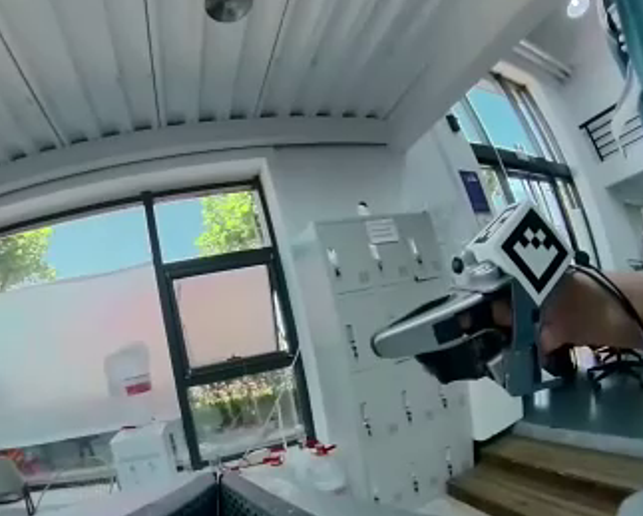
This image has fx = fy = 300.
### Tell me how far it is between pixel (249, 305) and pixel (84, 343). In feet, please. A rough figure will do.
Around 5 feet.

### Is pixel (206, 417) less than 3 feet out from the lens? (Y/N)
N

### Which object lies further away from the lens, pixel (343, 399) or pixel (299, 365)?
The farther one is pixel (299, 365).

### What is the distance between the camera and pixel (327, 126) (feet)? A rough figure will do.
Close to 10 feet.

